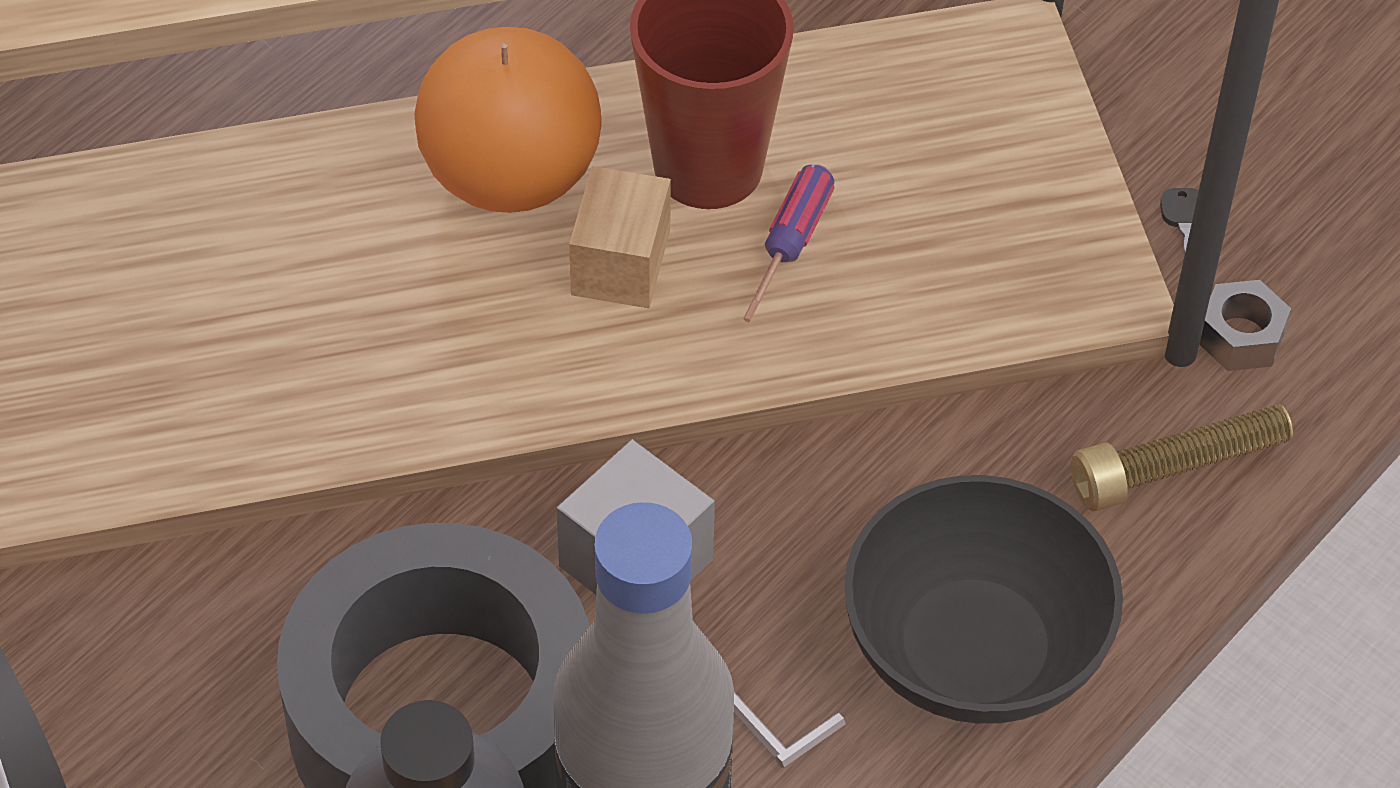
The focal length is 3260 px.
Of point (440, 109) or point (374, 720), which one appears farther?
point (440, 109)

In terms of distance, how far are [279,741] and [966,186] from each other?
0.374 m

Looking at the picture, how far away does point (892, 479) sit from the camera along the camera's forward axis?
129.6 cm

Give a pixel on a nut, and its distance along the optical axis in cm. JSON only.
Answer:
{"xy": [1253, 309], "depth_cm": 133.8}

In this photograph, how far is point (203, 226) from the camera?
4.421 ft

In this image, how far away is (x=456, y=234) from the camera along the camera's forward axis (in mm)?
1347

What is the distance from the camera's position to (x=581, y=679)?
1.054 m

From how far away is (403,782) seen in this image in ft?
3.456

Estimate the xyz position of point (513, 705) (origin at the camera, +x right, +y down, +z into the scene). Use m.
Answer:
(-0.071, 0.118, 1.234)

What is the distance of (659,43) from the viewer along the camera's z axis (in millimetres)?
1330

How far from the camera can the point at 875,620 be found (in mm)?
1240

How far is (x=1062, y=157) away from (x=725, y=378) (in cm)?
18.4

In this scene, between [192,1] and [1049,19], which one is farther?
[1049,19]

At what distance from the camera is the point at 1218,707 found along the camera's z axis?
2171 millimetres

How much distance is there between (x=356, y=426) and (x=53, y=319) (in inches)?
5.34

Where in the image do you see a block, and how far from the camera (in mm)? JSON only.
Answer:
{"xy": [620, 237], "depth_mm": 1304}

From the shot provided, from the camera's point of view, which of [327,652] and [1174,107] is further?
[1174,107]

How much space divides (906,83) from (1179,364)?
176 mm

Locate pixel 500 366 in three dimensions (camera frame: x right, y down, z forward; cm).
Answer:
(-8.0, -1.1, 130.8)
